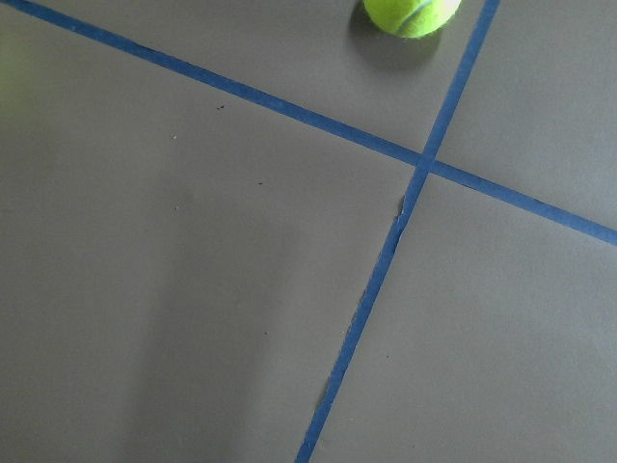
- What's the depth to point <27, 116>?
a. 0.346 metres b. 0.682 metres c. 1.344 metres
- a.
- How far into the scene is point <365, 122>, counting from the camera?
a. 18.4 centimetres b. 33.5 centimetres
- b.
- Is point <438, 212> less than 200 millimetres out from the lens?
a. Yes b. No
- b.
